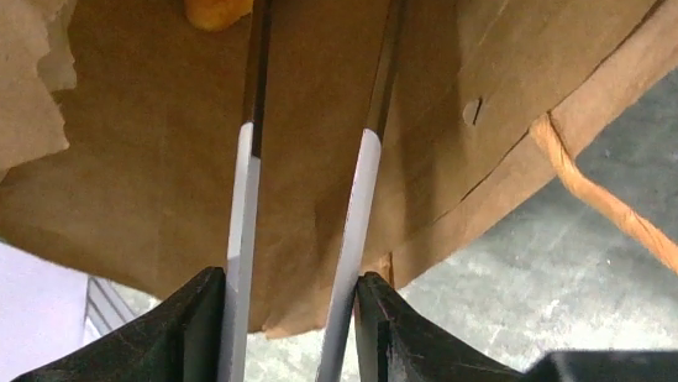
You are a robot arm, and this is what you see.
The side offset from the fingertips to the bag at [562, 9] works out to 6.2 cm to the right.
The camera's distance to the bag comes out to 12.0 cm.
